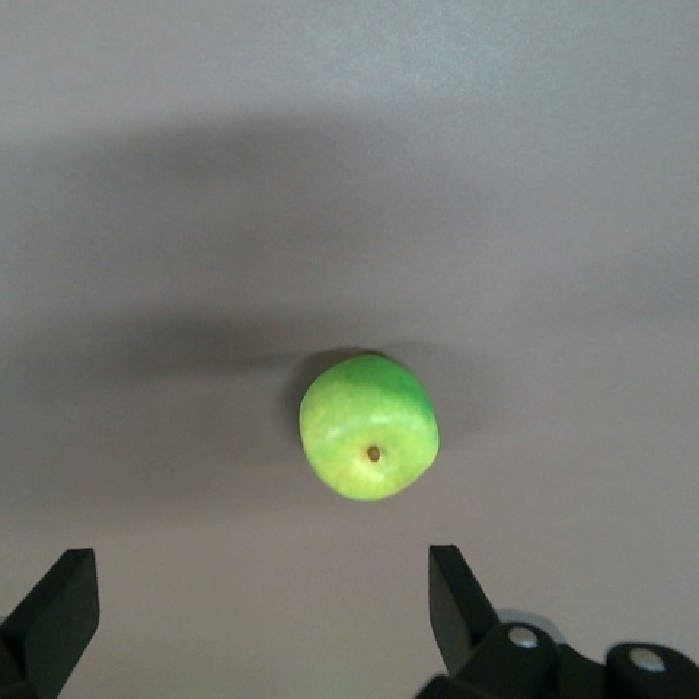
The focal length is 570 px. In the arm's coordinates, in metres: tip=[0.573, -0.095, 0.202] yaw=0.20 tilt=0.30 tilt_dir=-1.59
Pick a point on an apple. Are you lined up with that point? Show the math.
Apple: at (369, 425)
Going straight down, the gripper lands at: (299, 318)
Gap right in the picture ≈ 0.040 m
Gap up in the picture ≈ -0.040 m
Picture right, in the arm's axes = (cos(yaw), sin(yaw)) = (cos(0.20), sin(0.20)) = (0.980, 0.199)
Picture up, in the arm's axes = (-sin(yaw), cos(yaw)) = (-0.199, 0.980)
Move = gap right × picture right + gap up × picture up = 0.040 × (0.980, 0.199) + (-0.040) × (-0.199, 0.980) = (0.047, -0.031) m
New position = tip + move = (0.573, -0.095) + (0.047, -0.031) = (0.620, -0.126) m
Length of the move = √(0.047² + (-0.031)²) = 0.056 m
Lined up (within 0.02 m)? 0.056 ≥ 0.02, so no
